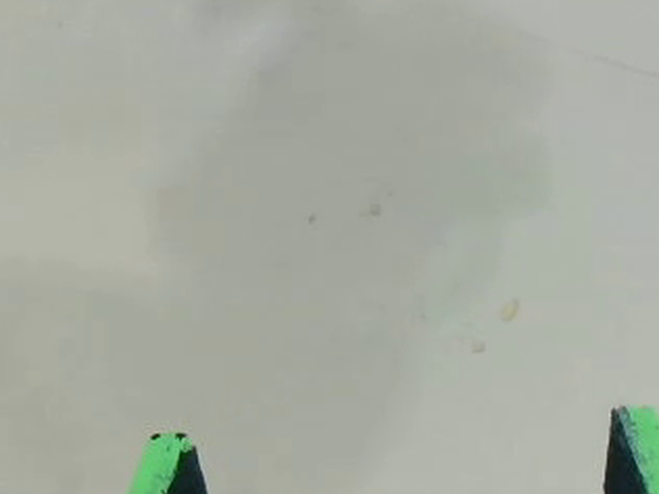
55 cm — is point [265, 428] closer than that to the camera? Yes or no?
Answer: yes
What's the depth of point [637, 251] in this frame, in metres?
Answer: 0.327 m
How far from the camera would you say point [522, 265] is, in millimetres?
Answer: 324 mm
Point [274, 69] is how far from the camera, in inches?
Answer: 11.4 in
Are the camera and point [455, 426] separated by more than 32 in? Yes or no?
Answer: no
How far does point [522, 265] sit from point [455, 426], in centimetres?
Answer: 8.5 cm
